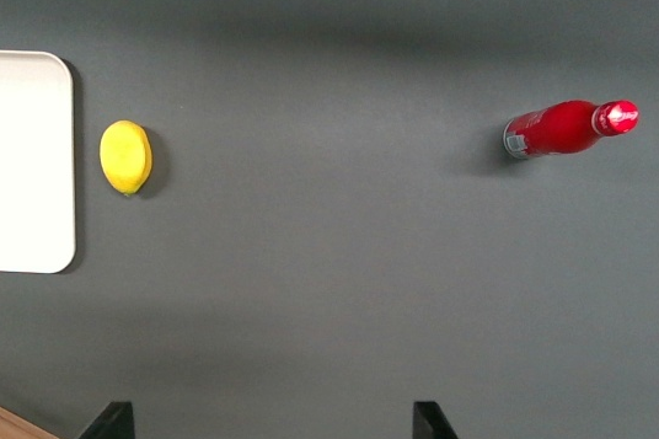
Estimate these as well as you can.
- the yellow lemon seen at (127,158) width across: 0.06 meters
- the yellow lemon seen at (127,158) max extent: 0.08 meters
